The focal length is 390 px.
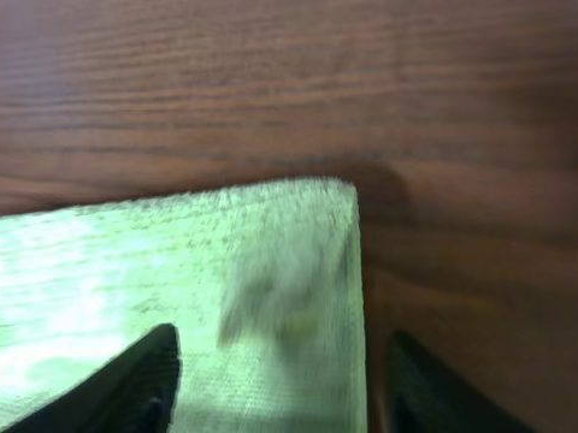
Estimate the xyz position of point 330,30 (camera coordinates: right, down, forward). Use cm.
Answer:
(1.7, -7.8, 16.3)

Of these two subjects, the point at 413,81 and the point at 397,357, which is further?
the point at 413,81

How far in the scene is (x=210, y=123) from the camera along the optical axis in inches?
6.55

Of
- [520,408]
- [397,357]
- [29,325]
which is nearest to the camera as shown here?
[397,357]

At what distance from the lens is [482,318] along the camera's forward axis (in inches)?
4.76

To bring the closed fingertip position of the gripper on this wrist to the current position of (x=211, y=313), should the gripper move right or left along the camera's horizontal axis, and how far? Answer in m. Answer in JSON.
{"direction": "left", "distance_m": 0.026}

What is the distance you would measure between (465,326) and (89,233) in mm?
151

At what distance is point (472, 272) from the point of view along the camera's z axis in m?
0.125

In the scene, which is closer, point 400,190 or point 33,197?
point 400,190

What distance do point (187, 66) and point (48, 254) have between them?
0.105 metres

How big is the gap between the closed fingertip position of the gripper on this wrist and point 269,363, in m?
0.042

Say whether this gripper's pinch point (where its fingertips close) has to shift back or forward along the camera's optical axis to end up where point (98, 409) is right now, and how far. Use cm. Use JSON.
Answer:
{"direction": "back", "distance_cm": 3.8}

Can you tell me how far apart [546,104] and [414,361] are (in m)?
0.107

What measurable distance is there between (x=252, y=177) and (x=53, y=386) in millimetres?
116

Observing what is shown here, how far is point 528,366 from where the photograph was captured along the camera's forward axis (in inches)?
4.52

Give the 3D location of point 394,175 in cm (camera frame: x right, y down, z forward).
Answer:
(3.7, -1.5, 14.0)

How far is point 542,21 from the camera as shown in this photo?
140mm

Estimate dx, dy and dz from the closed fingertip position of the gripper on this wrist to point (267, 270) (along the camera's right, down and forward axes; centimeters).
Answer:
(-0.5, -1.5, 4.5)

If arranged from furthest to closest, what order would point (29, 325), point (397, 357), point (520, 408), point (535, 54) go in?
point (29, 325) → point (535, 54) → point (520, 408) → point (397, 357)

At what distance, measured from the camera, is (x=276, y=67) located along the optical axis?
16.5 cm

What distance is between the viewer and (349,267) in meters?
0.132

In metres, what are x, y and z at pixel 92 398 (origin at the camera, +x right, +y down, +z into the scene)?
(-0.031, 0.028, 0.060)

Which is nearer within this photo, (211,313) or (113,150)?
(211,313)

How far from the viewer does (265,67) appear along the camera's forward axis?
166mm

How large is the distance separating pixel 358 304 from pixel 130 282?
9.0 centimetres

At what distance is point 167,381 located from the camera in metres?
0.087

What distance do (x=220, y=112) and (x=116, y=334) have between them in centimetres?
10.0
